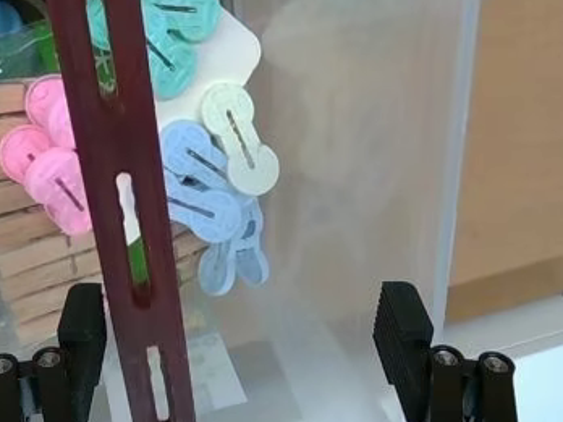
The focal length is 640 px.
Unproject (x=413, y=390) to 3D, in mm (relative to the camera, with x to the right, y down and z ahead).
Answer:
(32, 44, 157)

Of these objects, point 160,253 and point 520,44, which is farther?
point 520,44

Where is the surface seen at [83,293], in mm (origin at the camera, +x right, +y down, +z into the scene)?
(-54, 23, 169)

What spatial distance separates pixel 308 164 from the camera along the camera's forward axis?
0.35m

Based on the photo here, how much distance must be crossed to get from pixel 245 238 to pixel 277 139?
0.187ft

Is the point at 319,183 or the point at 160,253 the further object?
the point at 319,183

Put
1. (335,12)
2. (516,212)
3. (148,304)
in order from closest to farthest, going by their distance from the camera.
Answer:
(148,304)
(335,12)
(516,212)

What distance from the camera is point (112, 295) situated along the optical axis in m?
0.16

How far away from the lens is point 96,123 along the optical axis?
130 millimetres

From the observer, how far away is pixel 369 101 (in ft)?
1.14

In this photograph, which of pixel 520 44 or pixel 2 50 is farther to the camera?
pixel 520 44

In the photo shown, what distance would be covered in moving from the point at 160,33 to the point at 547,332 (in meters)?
0.33

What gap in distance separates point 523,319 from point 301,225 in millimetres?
184

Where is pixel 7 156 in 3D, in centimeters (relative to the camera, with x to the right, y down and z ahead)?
(-11.3, -2.3, 25.1)

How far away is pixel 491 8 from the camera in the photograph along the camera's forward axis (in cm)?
34.5

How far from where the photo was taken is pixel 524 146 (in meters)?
0.39

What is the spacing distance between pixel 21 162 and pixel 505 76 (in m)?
0.26

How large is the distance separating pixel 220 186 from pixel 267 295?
106 mm

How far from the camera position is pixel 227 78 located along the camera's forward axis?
0.943ft

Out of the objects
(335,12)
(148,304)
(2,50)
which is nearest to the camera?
(148,304)

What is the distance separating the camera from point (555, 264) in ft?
1.47

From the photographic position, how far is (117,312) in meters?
0.16

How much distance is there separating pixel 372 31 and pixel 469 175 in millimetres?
112
